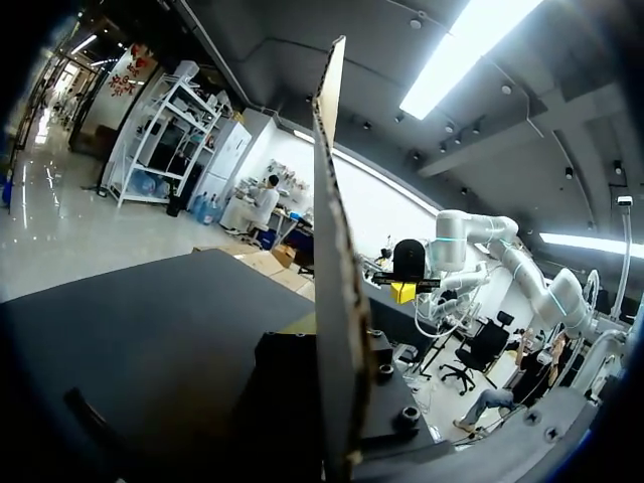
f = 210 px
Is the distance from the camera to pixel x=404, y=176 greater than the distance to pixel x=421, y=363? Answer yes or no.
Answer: yes
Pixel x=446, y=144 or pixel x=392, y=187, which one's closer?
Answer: pixel x=446, y=144
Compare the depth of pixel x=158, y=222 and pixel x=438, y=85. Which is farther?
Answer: pixel x=158, y=222
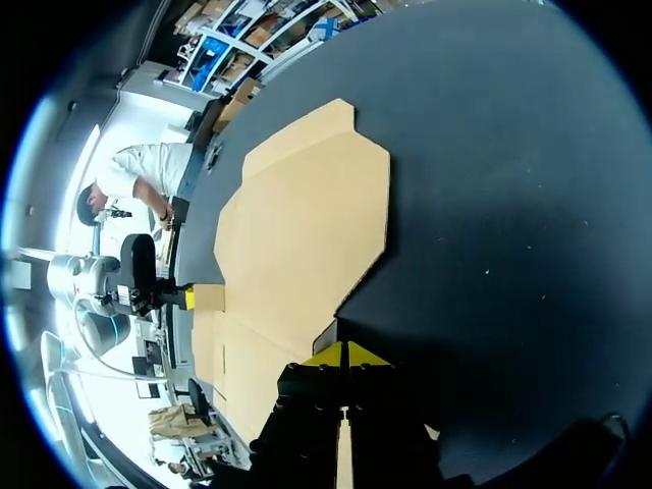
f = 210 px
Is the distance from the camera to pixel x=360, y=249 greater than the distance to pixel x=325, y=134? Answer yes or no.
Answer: no
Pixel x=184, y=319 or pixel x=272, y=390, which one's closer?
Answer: pixel x=272, y=390
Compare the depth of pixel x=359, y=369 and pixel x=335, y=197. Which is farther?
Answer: pixel x=335, y=197
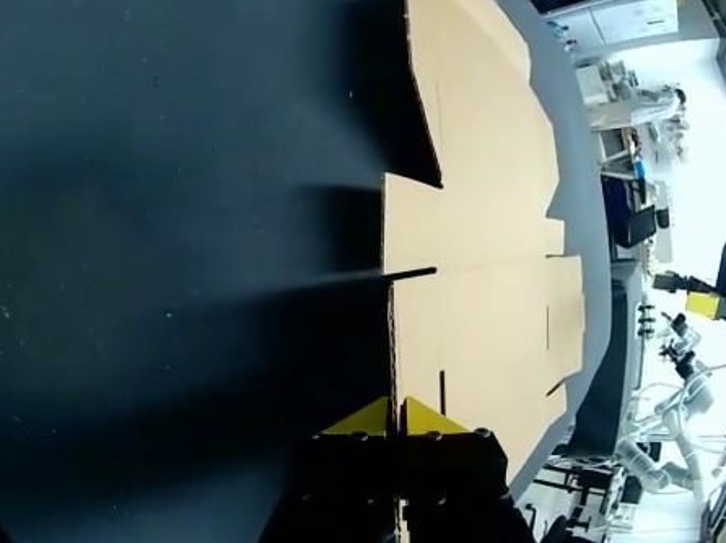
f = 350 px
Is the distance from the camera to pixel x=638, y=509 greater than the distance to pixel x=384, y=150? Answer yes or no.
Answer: yes
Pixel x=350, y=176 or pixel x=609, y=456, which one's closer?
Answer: pixel x=350, y=176
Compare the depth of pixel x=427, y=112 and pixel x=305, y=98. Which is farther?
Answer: pixel x=427, y=112
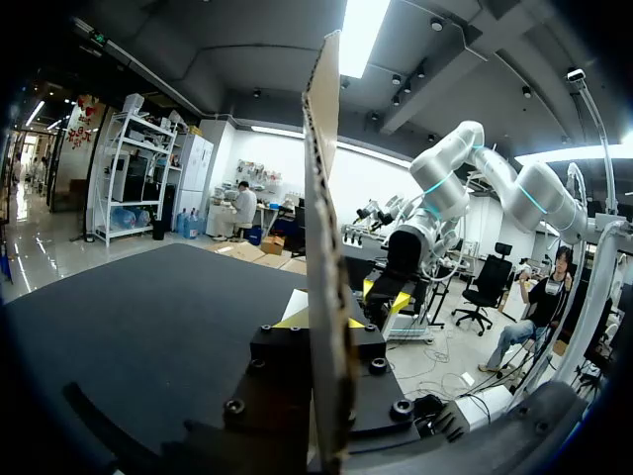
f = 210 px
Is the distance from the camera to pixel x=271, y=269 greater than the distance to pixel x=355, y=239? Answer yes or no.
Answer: no
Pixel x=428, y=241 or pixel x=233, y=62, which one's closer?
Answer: pixel x=428, y=241
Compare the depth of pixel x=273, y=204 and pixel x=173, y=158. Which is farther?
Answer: pixel x=273, y=204
